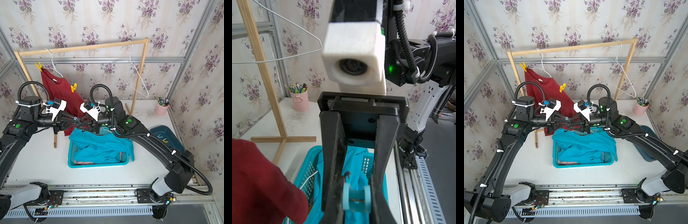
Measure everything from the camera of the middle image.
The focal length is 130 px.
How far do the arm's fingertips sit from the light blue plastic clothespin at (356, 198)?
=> 23mm
